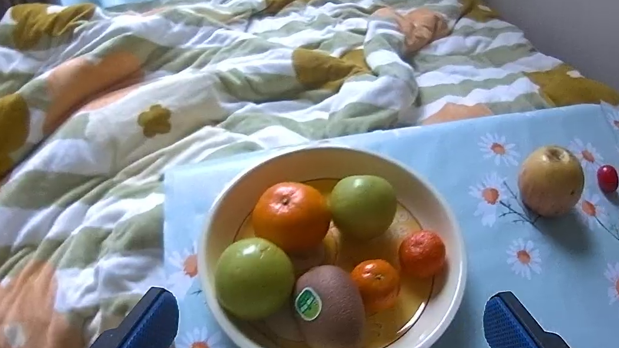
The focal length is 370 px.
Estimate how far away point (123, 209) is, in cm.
51.8
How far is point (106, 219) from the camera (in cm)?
50.5
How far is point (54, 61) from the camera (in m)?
0.633
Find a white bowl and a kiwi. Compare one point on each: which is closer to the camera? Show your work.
White bowl: pixel (307, 164), depth ≈ 32.2 cm
Kiwi: pixel (327, 305), depth ≈ 21.9 cm
Comparison: 21.9 < 32.2
Closer: kiwi
